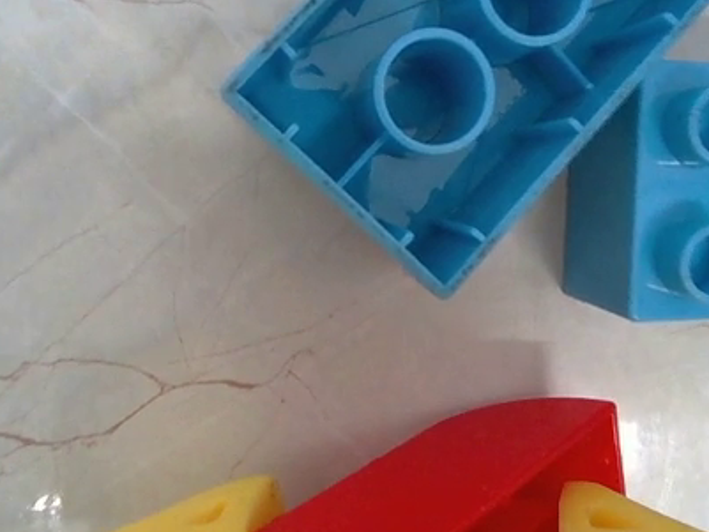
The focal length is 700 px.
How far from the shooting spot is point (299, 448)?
97mm

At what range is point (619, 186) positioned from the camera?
0.083 metres

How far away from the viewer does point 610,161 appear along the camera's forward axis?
3.36 inches

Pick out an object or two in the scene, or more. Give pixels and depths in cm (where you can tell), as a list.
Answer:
- upturned blue brick (522, 32)
- marble counter (62, 191): 8.9 cm
- red brick (460, 474): 8.2 cm

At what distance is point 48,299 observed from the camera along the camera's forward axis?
0.090m

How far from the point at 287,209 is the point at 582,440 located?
5.0 centimetres

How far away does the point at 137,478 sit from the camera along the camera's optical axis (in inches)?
3.73

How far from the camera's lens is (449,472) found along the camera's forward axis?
0.272 feet

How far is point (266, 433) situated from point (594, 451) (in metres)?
0.045

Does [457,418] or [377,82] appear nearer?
[377,82]

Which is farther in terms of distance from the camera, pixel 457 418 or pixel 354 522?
pixel 457 418

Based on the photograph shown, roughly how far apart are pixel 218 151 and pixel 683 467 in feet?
0.282

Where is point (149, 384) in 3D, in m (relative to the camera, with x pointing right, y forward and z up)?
(-0.027, 0.093, -0.016)

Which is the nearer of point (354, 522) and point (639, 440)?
point (354, 522)

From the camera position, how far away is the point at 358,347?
3.81 inches

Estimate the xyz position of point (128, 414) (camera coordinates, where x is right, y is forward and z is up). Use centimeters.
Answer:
(-3.0, 9.3, -2.0)

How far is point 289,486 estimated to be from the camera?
9.8 cm

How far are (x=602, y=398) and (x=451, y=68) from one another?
57 millimetres
